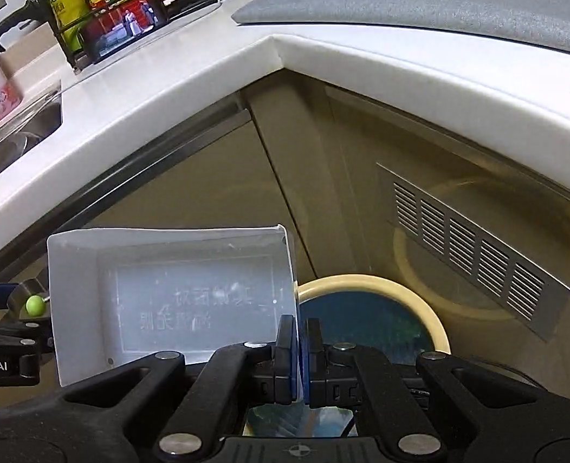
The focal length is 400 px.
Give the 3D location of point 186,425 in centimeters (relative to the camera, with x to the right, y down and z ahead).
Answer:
(-1.7, 3.3, 6.2)

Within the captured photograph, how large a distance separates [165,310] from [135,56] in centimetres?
53.0

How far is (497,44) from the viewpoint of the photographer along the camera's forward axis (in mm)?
250

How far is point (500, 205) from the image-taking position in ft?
0.931

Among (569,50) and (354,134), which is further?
(354,134)

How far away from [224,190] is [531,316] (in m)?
0.359

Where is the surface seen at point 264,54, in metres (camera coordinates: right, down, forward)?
(-0.023, -0.187, 0.403)

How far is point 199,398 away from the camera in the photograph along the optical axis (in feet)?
0.233

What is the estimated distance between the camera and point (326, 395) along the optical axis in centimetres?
9.3

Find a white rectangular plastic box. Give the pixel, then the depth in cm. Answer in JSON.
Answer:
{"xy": [175, 292], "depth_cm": 15.6}

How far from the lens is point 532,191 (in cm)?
24.4

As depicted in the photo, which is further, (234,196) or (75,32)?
(75,32)

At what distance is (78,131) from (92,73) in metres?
0.269

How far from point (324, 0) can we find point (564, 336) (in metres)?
0.403

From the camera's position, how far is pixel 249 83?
40.8cm

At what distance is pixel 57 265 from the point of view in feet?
0.473

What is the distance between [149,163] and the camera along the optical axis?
1.308ft

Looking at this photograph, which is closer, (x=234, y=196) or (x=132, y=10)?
(x=234, y=196)
